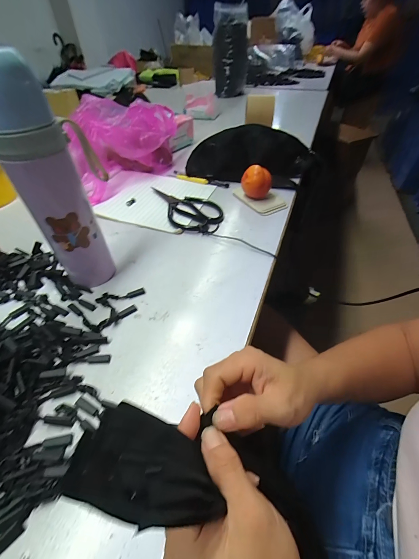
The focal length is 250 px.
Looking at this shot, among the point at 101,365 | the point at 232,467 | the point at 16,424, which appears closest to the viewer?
the point at 232,467

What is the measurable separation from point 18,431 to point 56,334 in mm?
97

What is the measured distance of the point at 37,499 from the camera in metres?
0.192

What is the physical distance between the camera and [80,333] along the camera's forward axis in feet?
0.965

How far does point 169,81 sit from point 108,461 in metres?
1.827

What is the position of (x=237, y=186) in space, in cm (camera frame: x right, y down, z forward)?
(6.1, -20.5, 54.7)

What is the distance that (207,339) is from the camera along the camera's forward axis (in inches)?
11.53

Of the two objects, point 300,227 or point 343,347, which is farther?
point 300,227

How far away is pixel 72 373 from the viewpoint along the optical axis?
26.5cm

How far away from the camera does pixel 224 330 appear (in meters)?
0.303

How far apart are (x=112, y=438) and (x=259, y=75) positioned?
1.829 m

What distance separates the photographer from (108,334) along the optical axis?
296 mm

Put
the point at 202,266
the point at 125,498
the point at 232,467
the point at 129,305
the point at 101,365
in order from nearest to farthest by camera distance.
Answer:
1. the point at 125,498
2. the point at 232,467
3. the point at 101,365
4. the point at 129,305
5. the point at 202,266

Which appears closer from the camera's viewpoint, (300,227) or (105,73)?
(105,73)

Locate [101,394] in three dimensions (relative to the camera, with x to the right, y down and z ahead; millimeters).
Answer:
(-108, 116, 250)

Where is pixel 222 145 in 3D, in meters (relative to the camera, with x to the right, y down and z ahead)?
(0.028, -0.291, 0.540)

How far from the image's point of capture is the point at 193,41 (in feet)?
4.796

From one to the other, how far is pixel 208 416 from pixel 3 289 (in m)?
0.341

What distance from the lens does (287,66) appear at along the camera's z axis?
161.0 cm

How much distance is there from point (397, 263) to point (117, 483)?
7.540 feet

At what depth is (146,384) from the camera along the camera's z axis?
257mm

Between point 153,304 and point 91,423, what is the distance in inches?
5.63

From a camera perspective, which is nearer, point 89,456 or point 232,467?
point 89,456
